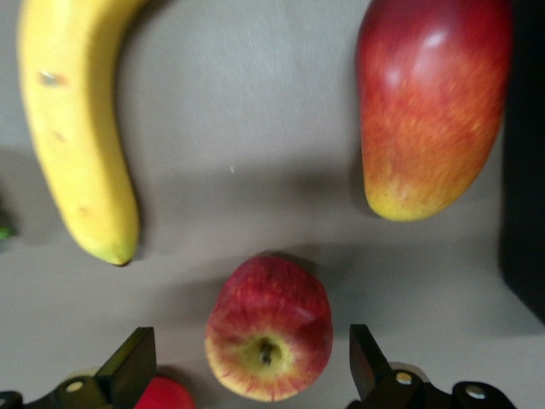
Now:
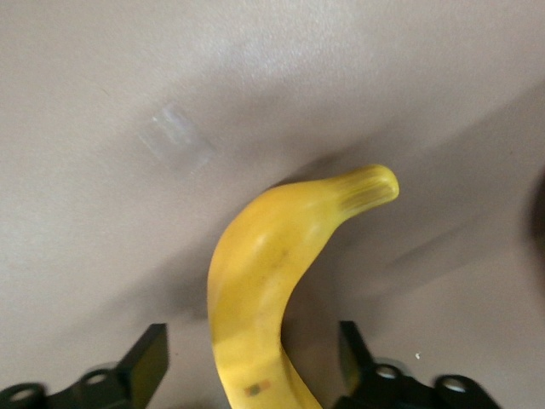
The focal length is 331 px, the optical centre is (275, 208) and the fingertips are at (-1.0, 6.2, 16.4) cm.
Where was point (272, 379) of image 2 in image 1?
[71, 81]
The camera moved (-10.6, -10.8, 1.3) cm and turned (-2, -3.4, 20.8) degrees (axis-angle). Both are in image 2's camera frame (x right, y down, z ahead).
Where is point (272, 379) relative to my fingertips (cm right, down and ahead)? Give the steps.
Same point in image 1: (71, 81)
Lens distortion: small
Corrected for the turn = (71, 81) rotated by (2, 3.4, -20.8) degrees = (63, 148)
Disparity in y = 148 - 379 = -231 px
Pixels from centre = 148 - 208 = -60 px
Depth = (focal length × move down - pixels from centre × move ahead) / disparity = (331 × (-10.8) - (-60) × 1.3) / (-231) = (-3574.8 - (-78)) / (-231) = -3496.8 / (-231) = 15.1 cm
Right of the camera = (x - centre x) × depth / focal length = (272 - 275) × 15.1 / 331 = -0.1 cm
Down from the camera = (y - centre y) × depth / focal length = (379 - 208) × 15.1 / 331 = 7.8 cm
From the fingertips = (right, down, depth) - fingertips = (-0.1, 7.8, 15.1) - (-1.0, 6.2, 16.4) = (0.9, 1.6, -1.3) cm
Would closing now pinch that exact spot? maybe
